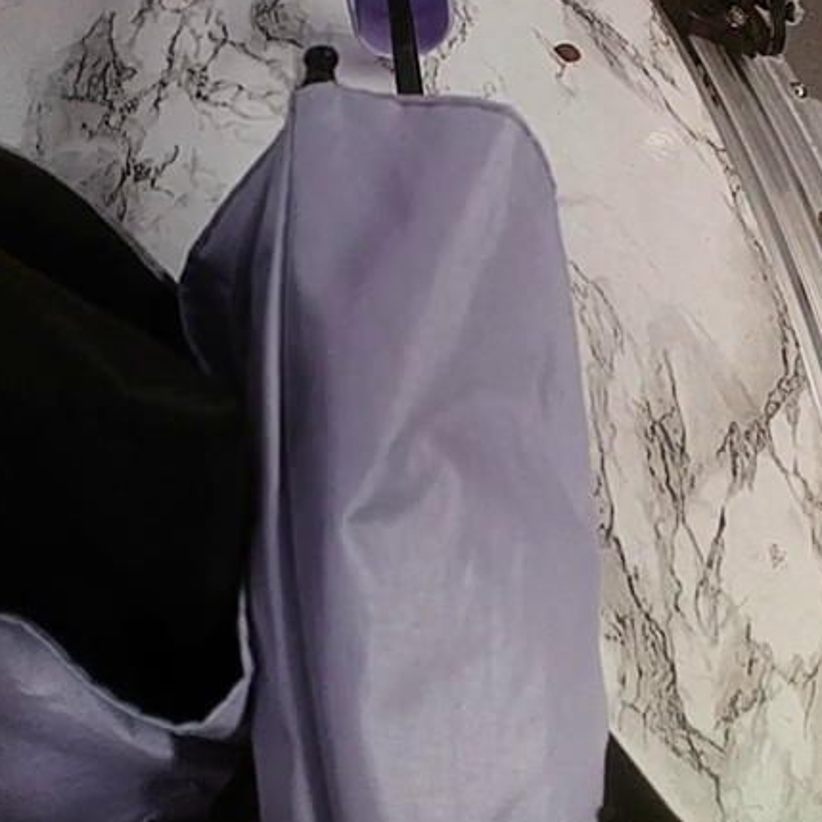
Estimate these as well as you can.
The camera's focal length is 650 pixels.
the fabric @ column 374, row 284 lateral displacement: 0.6 centimetres to the left
the fabric @ column 374, row 284 above/below tool axis (wrist cam): 7.2 centimetres up
